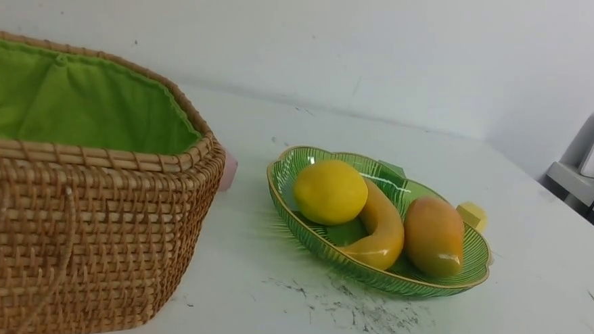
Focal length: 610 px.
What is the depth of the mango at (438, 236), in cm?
57.9
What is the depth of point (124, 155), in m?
0.327
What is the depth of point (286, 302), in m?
0.488
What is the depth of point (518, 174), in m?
1.039
